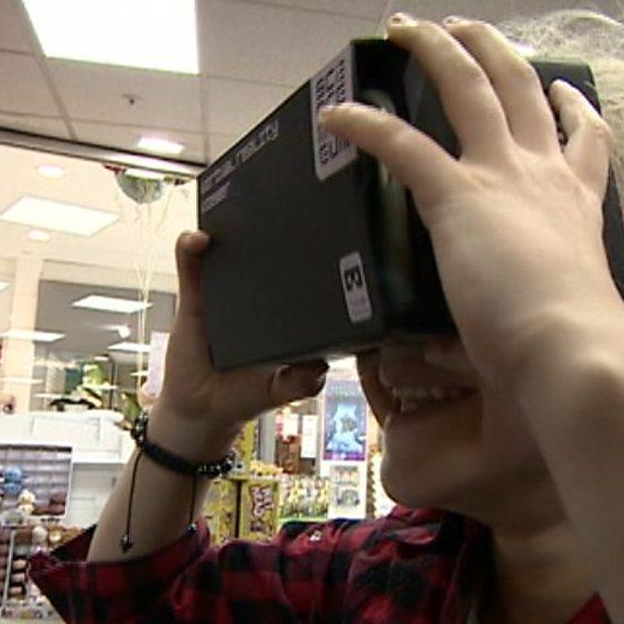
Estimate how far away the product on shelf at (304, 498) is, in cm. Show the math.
Endpoints: (279, 498), (330, 498)
Actual size: about 16.2 cm
Size in the image = 330 - 279 = 51 px
Focal length: about 930 px
Distance from the camera = focal length * actual size / size in the image = 930 * 16.2 / 51 = 295.4 cm
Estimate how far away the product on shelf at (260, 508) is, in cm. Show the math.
Endpoints: (260, 478), (260, 538)
Actual size: about 17.2 cm
Size in the image = 538 - 478 = 60 px
Distance from the camera = focal length * actual size / size in the image = 930 * 17.2 / 60 = 266.6 cm
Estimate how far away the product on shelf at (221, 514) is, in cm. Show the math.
Endpoints: (221, 478), (220, 543)
Actual size: about 18.4 cm
Size in the image = sqrt((221 - 220)^2 + (543 - 478)^2) = 65 px
Distance from the camera = focal length * actual size / size in the image = 930 * 18.4 / 65 = 263.3 cm
